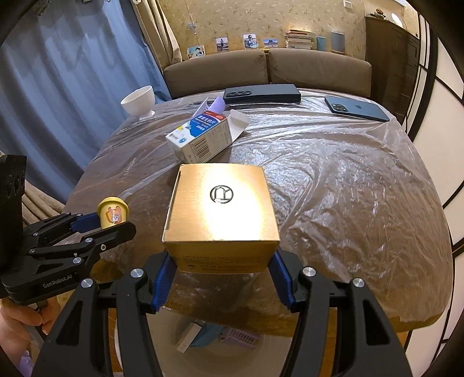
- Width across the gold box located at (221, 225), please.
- 56 millimetres.
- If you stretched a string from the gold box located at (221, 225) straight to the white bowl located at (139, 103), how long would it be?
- 394 millimetres.
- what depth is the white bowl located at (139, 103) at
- 342 millimetres.
